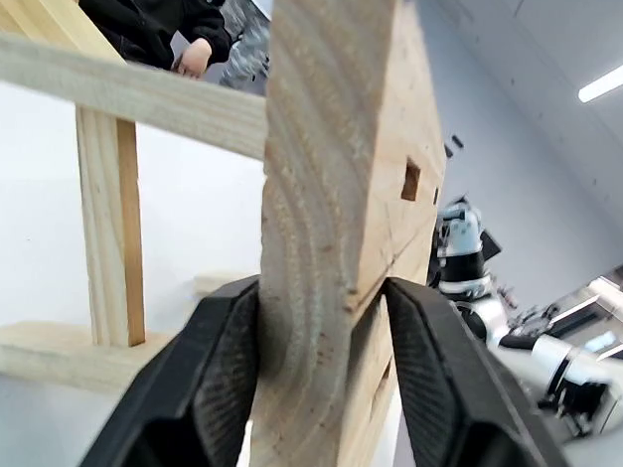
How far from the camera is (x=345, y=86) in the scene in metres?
0.068

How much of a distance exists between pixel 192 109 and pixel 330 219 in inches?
2.40

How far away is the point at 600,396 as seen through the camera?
1.048ft

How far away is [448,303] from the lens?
7.2cm

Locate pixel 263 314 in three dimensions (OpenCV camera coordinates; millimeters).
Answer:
(-13, 21, 78)

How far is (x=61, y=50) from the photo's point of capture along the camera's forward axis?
109mm

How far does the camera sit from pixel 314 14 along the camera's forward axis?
6.7 cm

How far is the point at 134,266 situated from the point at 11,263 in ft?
0.610

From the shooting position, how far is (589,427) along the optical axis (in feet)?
1.035

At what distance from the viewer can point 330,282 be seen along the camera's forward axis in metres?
0.072

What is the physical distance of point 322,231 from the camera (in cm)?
7.1

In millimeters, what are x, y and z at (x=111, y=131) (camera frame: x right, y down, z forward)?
(-75, -38, 119)

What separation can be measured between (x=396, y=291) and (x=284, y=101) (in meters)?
0.055

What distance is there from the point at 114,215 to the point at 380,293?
116mm

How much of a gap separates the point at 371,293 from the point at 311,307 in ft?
0.060

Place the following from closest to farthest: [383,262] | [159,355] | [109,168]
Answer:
[159,355], [383,262], [109,168]

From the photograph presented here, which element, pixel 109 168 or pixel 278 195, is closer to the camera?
pixel 278 195

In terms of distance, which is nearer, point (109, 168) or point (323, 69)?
point (323, 69)

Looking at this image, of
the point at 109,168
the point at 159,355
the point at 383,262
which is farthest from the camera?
the point at 109,168

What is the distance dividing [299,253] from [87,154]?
102mm

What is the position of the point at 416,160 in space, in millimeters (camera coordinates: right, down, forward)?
(38, -26, 110)

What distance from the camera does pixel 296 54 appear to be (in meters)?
0.069
